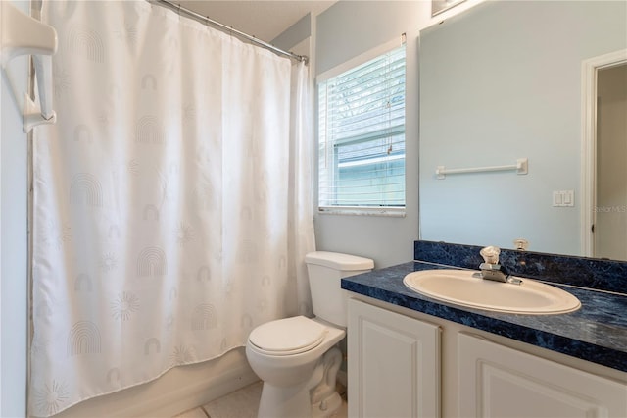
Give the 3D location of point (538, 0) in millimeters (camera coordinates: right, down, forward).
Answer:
(866, -802, 1117)

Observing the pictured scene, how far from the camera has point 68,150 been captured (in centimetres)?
122

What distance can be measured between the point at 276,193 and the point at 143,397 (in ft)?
4.18

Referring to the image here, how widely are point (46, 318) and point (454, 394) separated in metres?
1.52

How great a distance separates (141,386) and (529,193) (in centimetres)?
196

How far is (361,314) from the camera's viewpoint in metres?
1.06

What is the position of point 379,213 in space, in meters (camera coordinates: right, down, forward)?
(0.37, 0.02, 1.63)

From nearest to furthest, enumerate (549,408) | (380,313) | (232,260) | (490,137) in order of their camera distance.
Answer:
(549,408) < (380,313) < (490,137) < (232,260)

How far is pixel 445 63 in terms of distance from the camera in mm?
1370

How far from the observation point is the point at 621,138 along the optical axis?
0.96 metres

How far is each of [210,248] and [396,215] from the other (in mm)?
1025

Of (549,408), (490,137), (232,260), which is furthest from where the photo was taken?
(232,260)

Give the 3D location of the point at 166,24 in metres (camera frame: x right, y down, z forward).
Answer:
(-0.73, -0.92, 1.44)

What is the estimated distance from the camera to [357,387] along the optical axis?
1090 millimetres

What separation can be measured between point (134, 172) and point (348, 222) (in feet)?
3.87

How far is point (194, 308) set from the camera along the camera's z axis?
155 cm

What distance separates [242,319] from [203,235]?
0.57 m

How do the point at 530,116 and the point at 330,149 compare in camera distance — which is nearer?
the point at 530,116

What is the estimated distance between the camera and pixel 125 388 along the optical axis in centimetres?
136

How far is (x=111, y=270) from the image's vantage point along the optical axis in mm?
1305

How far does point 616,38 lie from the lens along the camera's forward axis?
0.97 m

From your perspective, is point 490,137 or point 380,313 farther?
point 490,137
